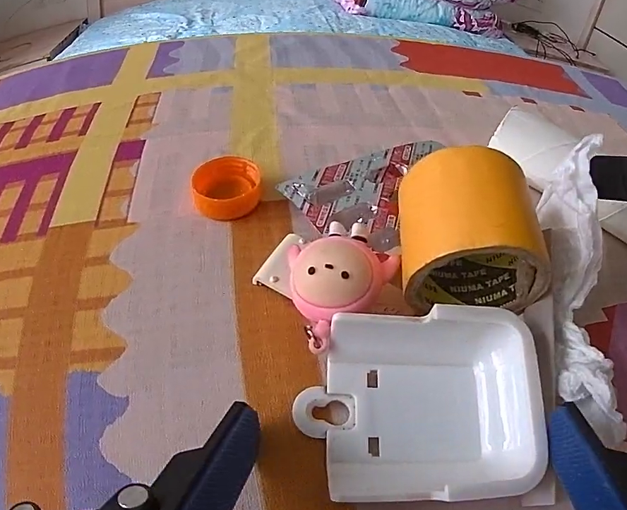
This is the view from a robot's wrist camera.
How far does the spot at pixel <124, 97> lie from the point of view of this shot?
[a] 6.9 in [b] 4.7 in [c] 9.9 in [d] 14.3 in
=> [c] 9.9 in
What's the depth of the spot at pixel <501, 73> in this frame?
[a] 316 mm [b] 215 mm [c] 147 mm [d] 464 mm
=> [a] 316 mm
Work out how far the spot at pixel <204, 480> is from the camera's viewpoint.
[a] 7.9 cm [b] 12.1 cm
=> [a] 7.9 cm
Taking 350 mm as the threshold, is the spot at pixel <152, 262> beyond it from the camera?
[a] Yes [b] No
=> [b] No
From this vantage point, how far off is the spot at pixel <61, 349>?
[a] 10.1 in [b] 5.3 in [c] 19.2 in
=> [b] 5.3 in
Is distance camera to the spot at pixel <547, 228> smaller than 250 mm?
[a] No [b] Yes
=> [b] Yes
